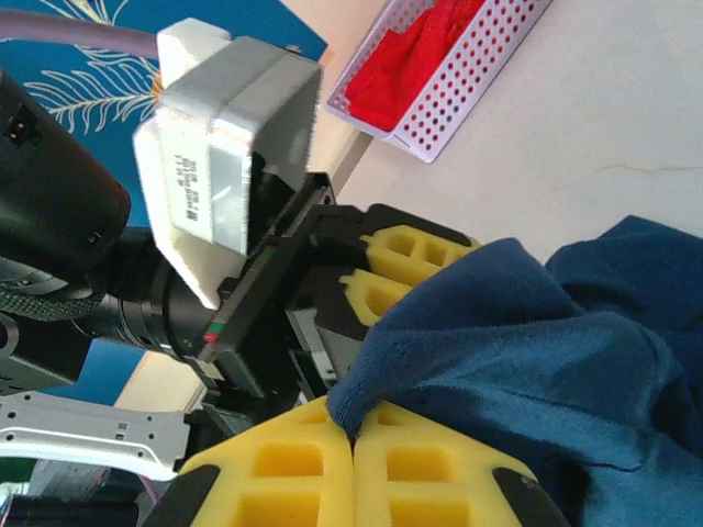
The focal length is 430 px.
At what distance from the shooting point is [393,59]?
65.6 cm

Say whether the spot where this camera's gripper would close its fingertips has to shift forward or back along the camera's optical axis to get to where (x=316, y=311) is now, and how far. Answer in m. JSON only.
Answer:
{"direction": "forward", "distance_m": 0.033}

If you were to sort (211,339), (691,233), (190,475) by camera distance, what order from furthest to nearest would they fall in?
(691,233)
(211,339)
(190,475)

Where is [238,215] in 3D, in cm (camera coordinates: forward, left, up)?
(11.1, 2.8, 1.2)

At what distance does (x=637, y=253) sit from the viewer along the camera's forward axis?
12.43 inches

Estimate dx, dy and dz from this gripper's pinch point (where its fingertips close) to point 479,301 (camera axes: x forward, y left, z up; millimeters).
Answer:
(18, -33, 24)

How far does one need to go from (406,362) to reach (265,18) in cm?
68.6

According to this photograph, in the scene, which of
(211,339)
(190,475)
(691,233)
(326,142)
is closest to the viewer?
(190,475)

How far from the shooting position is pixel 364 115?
622mm

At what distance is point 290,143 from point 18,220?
0.296ft

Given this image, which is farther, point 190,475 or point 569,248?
point 569,248

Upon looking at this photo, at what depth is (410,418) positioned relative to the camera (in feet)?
0.26

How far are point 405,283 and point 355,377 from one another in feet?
0.22

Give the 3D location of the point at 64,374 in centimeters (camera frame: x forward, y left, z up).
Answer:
(19.8, 13.2, -5.2)

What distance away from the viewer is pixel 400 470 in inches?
2.77

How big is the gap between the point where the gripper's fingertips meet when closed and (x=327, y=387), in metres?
0.06

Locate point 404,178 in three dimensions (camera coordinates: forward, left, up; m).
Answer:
(0.611, -0.078, 0.120)

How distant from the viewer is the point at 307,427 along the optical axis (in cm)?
7.5

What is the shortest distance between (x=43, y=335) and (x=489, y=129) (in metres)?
0.49

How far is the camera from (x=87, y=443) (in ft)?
1.32

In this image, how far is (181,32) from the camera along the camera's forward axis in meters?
0.10

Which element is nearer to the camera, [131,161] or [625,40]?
[625,40]

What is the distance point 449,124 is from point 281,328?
48.8 centimetres

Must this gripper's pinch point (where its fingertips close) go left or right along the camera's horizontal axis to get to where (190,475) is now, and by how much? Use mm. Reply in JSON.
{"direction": "left", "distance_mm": 24}

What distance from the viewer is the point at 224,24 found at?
2.024ft

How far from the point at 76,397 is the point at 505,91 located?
80.8 cm

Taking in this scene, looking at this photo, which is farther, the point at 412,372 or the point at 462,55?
the point at 462,55
